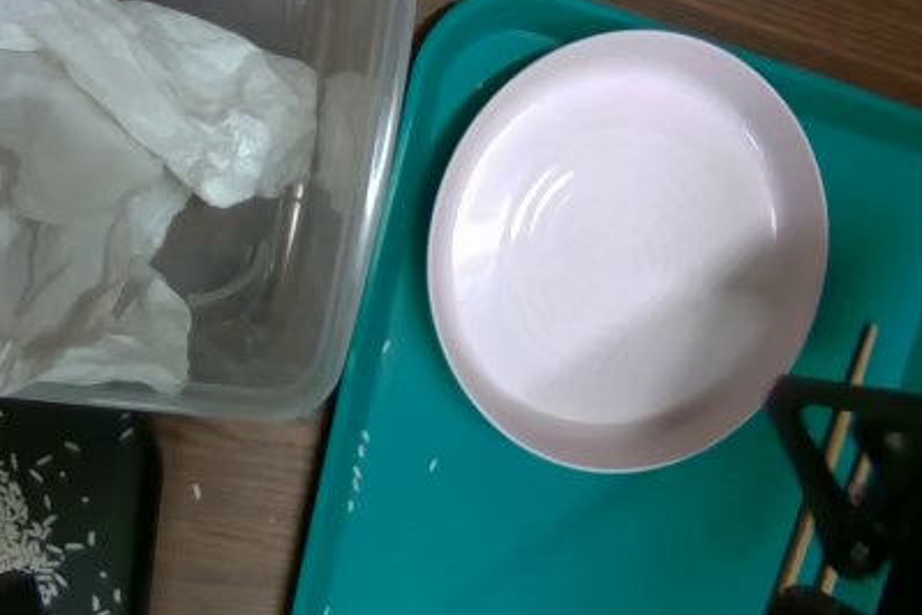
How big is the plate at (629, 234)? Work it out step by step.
Actual span ≈ 18.6 cm
Edges: (627, 33), (627, 470)
Apparent span = 470 - 33 = 437 px
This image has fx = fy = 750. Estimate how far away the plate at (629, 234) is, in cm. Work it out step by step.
Distance = focal length · actual span / apparent span = 750 · 18.6 / 437 = 31.9 cm
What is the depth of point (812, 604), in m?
0.09
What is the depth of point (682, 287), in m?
0.34
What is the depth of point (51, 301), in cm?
21.6
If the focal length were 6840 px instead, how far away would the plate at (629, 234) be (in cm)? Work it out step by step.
Distance = focal length · actual span / apparent span = 6840 · 18.6 / 437 = 291.1 cm
